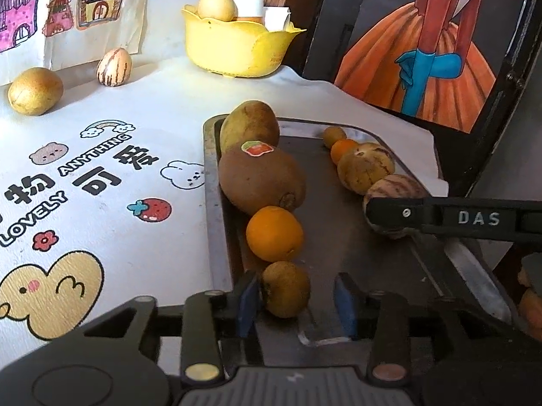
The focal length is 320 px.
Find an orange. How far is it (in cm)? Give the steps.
Location: (274, 233)
Edge pixels: (248, 222), (301, 248)
Apparent size = sqrt((301 - 248)^2 + (248 - 222)^2) = 59 px
True size: about 3.4 cm
Depth = focal length * true size / apparent size = 320 * 3.4 / 59 = 18.4 cm
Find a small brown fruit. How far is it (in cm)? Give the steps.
Location: (286, 294)
Edge pixels: (283, 261), (289, 318)
Apparent size = sqrt((289 - 283)^2 + (318 - 261)^2) = 57 px
True size: about 2.9 cm
Depth = focal length * true size / apparent size = 320 * 2.9 / 57 = 16.3 cm
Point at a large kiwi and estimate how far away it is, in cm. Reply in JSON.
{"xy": [261, 184], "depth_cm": 19.8}
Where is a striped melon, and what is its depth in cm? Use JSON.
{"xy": [396, 188], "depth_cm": 22.1}
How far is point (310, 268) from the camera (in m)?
0.199
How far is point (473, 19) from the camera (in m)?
0.771
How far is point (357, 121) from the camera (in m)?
0.463
